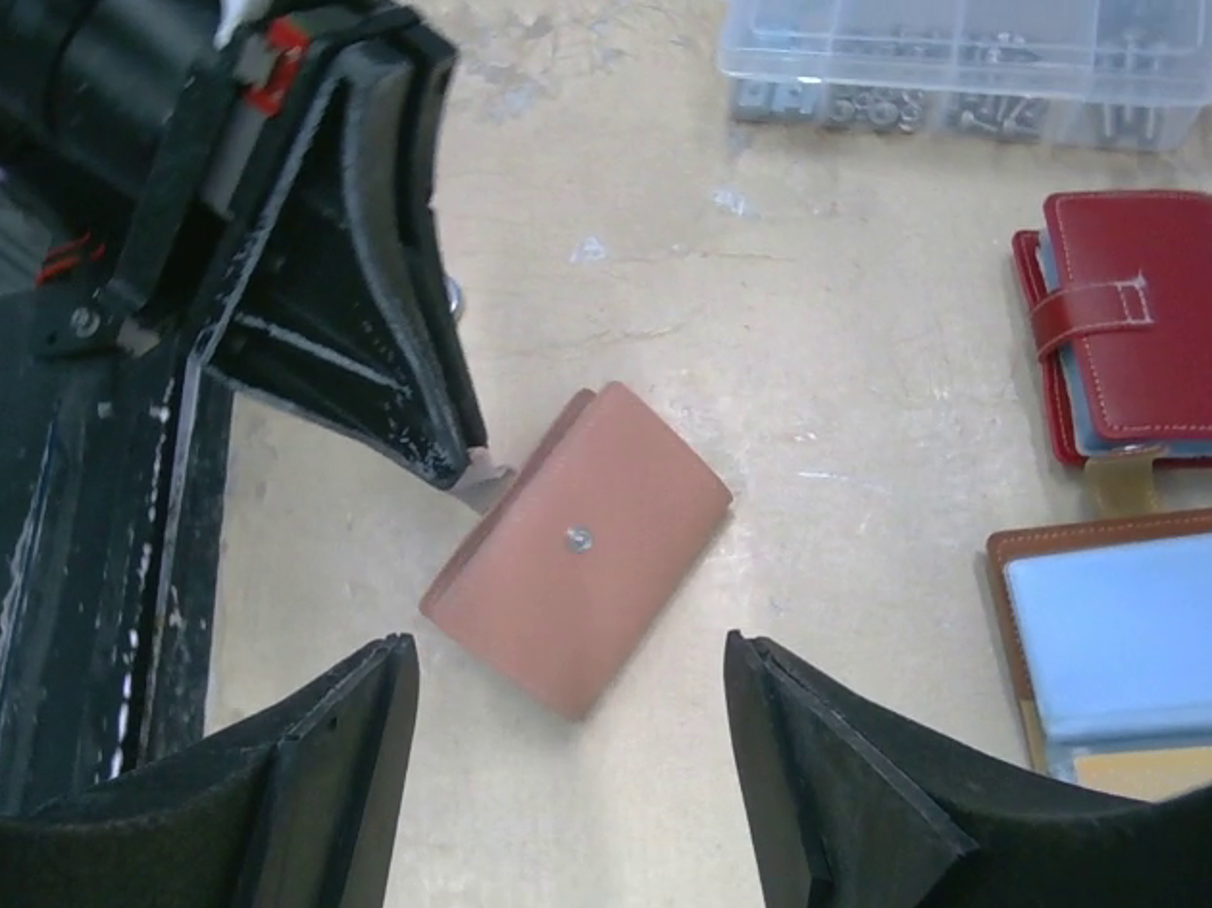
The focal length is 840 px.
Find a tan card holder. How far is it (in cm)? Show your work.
Position in the image: (553, 587)
Opposite edges: (494, 668), (673, 432)
Span in pixels = √((673 - 494)² + (668 - 432)²) = 296 px
True span ≈ 10.5 cm
Distance from the camera = focal length · true span / span in pixels = 840 · 10.5 / 296 = 29.8 cm
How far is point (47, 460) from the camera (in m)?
0.403
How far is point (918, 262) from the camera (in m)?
0.358
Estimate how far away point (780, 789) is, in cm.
12.1
